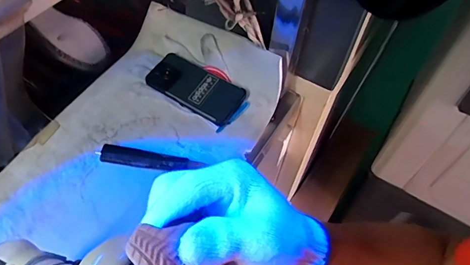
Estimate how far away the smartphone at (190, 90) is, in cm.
65.2
